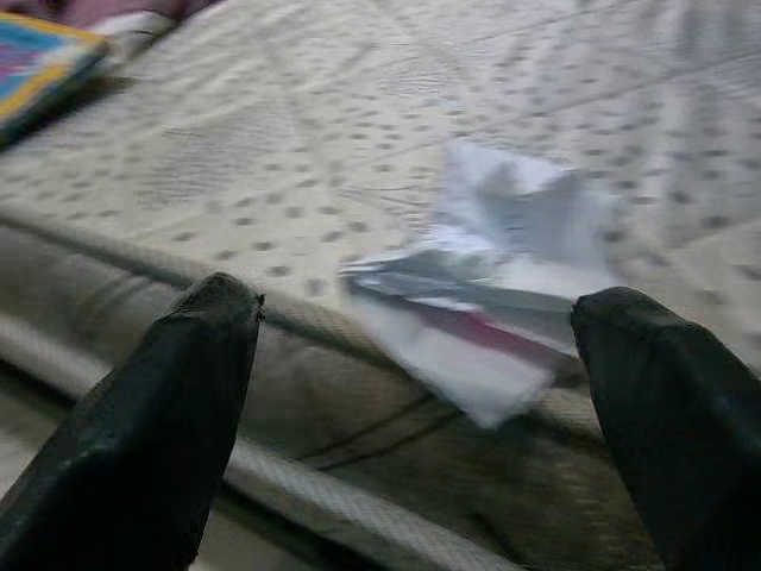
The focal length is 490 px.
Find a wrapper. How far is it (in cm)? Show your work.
Pixel: (494, 278)
Edges: (415, 377), (573, 174)
Apparent size = √((573 − 415)² + (377 − 174)²) = 257 px
Actual size ≈ 7.2 cm
Depth = focal length × actual size / apparent size = 490 × 7.2 / 257 = 13.7 cm
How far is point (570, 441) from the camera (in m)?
0.13
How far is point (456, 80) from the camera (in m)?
0.28
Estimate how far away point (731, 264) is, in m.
0.16
